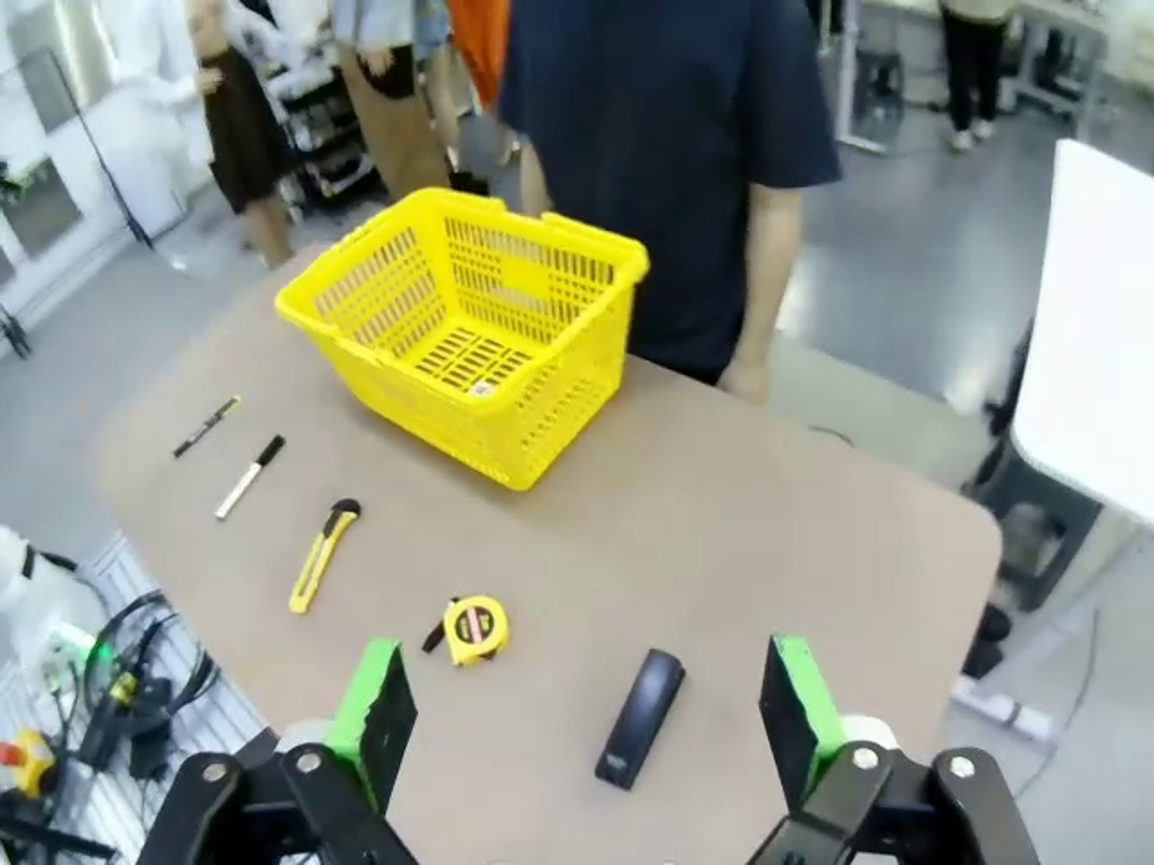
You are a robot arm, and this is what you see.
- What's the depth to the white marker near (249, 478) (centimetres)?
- 76.3 cm
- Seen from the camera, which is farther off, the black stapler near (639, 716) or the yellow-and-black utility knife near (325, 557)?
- the yellow-and-black utility knife
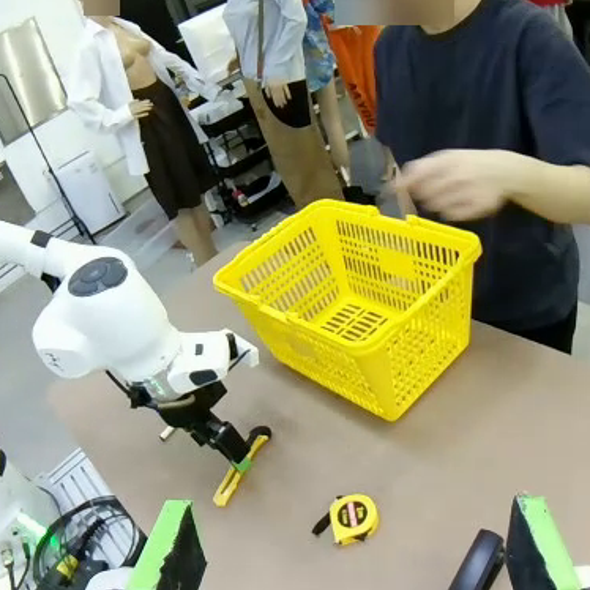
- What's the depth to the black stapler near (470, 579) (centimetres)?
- 55.2 cm
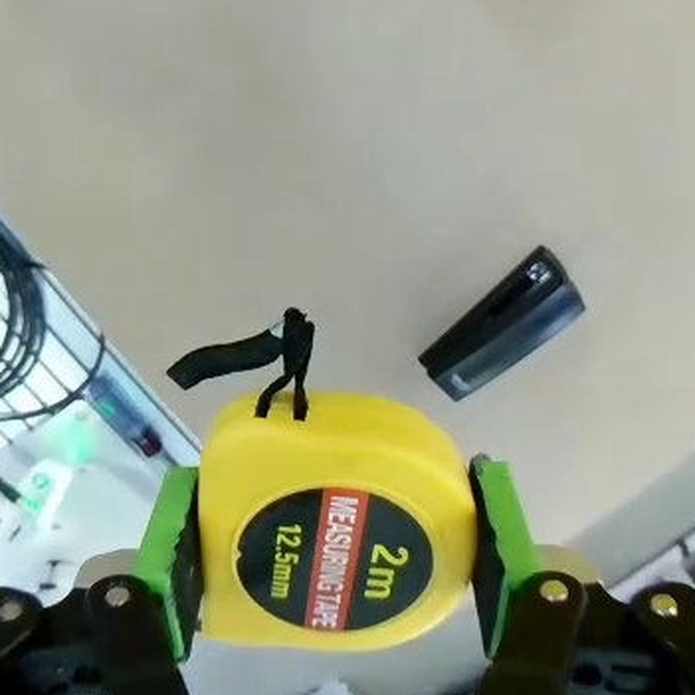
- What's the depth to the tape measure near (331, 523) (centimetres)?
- 12.0 cm
